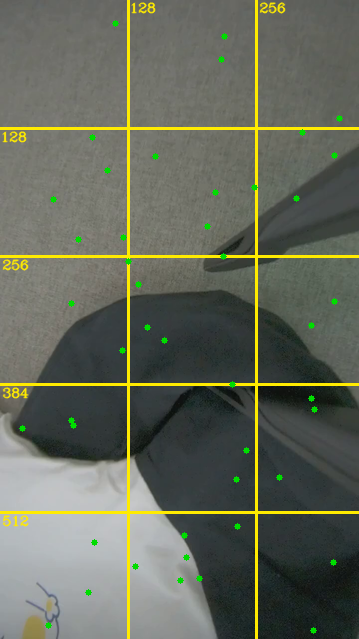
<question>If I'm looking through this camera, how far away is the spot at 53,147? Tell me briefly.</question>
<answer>Looks like 151 mm.</answer>
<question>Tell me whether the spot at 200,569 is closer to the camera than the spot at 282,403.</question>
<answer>No</answer>
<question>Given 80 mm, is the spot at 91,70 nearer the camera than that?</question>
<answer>No</answer>
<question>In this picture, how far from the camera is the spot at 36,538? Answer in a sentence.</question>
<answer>It's roughly 144 mm from the lens.</answer>
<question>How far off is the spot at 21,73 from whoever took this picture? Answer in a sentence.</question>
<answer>Its depth is about 164 mm.</answer>
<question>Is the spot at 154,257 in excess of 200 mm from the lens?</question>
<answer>No</answer>
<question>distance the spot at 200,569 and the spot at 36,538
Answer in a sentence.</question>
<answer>The distance is about 102 mm.</answer>
